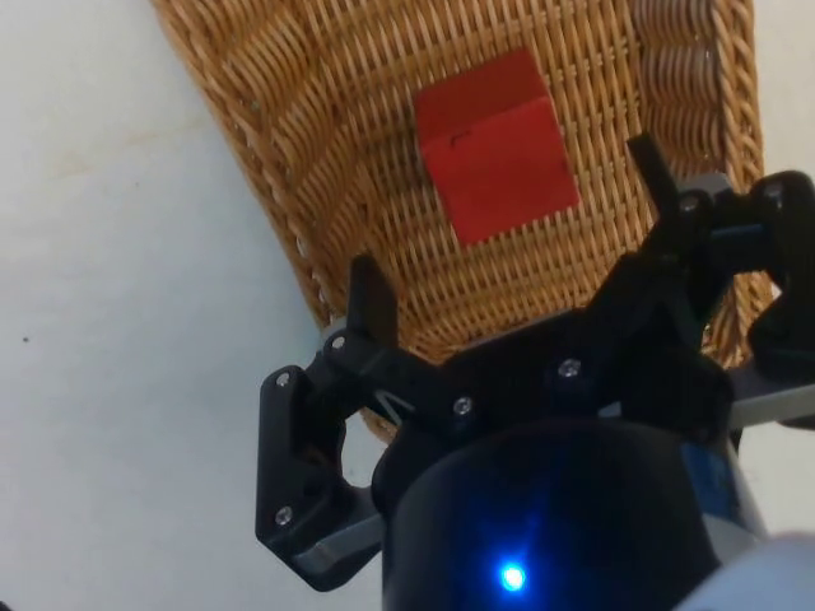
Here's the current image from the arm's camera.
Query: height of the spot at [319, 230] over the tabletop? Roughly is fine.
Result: About 5 centimeters.
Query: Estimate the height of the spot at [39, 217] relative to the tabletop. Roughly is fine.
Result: About 0 centimeters.
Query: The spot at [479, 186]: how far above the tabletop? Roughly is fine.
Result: About 7 centimeters.
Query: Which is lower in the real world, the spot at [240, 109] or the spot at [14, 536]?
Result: The spot at [14, 536].
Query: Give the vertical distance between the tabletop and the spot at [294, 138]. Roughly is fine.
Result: About 4 centimeters.
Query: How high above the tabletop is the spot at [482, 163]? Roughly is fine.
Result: About 7 centimeters.
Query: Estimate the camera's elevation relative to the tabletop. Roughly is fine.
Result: About 33 centimeters.
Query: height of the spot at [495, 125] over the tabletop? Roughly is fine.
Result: About 7 centimeters.
